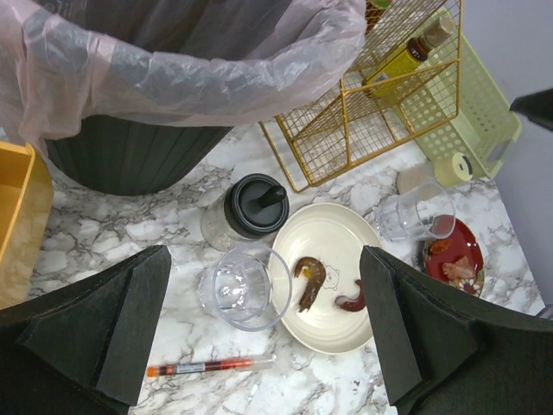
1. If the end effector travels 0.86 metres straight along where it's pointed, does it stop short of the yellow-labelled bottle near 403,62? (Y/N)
N.
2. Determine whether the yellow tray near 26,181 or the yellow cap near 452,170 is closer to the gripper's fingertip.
The yellow tray.
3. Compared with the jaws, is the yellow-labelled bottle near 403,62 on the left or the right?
Right.
